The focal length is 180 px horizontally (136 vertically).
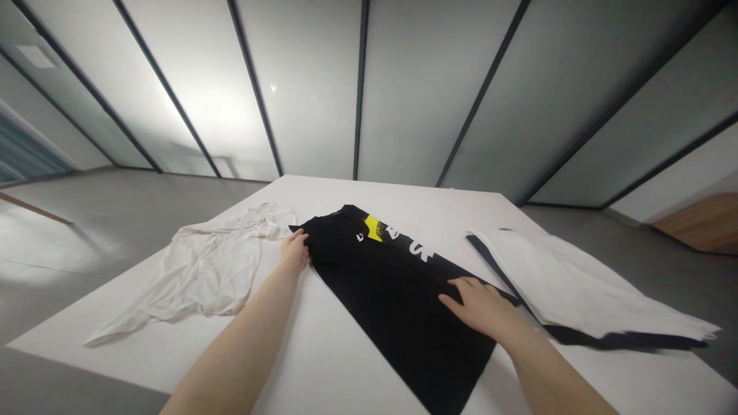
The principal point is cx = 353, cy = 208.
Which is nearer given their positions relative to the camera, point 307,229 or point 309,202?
point 307,229

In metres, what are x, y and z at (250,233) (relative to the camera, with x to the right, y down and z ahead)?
(-0.333, 0.107, 0.580)

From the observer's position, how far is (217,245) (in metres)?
0.54

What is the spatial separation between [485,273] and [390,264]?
0.25 metres

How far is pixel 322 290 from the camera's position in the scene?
0.42m

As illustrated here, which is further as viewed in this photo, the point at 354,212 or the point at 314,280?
the point at 354,212

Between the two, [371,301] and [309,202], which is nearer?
[371,301]

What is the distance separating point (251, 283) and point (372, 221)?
43.3 centimetres

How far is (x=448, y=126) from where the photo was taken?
169.8 cm

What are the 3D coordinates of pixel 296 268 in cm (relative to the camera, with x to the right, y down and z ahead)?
(-13.5, 18.9, 42.9)

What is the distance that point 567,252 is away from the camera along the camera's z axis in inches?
20.36

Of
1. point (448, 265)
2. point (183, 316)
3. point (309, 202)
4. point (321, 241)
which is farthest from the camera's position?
point (309, 202)

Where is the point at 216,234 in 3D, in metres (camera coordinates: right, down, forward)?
(-0.446, 0.114, 0.584)

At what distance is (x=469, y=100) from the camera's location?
4.968ft

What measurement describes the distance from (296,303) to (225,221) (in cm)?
43.7

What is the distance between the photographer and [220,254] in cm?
51.3

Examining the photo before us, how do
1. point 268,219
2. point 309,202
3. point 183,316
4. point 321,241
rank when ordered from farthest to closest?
1. point 309,202
2. point 268,219
3. point 321,241
4. point 183,316

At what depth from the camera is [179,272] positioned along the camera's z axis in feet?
1.50

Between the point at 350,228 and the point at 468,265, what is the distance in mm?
374

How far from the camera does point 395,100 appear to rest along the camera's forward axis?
1.59 metres

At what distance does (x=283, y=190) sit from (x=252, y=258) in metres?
0.51

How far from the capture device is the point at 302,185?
0.97 meters

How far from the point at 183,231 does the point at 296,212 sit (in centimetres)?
36.2
